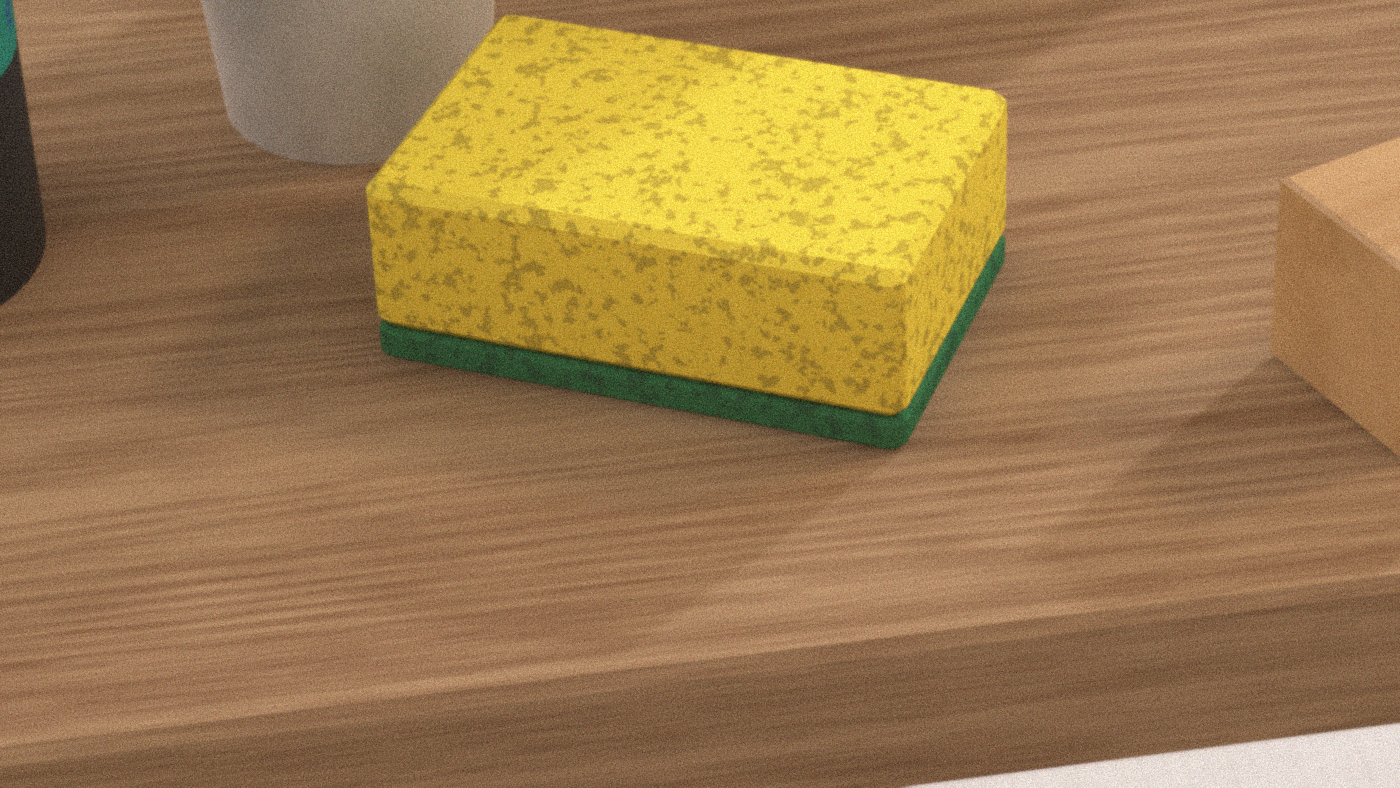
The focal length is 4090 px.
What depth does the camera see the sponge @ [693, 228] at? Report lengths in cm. 64.2 cm.
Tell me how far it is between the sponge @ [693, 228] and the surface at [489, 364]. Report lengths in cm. 4.7 cm.
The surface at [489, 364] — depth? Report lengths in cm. 66.7 cm.
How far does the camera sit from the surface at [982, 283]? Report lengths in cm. 67.8 cm.
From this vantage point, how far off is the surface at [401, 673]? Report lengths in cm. 60.8 cm.
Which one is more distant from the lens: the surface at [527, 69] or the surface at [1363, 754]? The surface at [1363, 754].
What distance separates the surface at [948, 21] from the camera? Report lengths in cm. 75.8 cm.
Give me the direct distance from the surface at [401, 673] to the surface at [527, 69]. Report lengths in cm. 12.2 cm.
